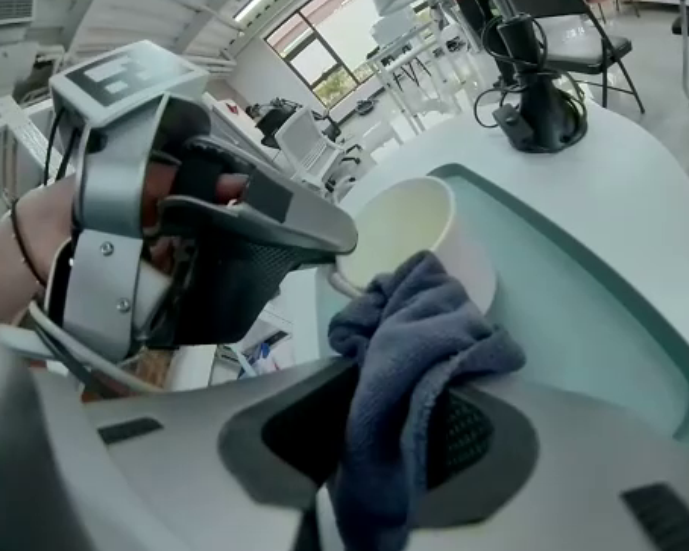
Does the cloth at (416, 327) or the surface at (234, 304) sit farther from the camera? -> surface at (234, 304)
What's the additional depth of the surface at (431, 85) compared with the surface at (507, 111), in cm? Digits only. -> 213
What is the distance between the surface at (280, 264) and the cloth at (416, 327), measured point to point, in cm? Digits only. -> 8
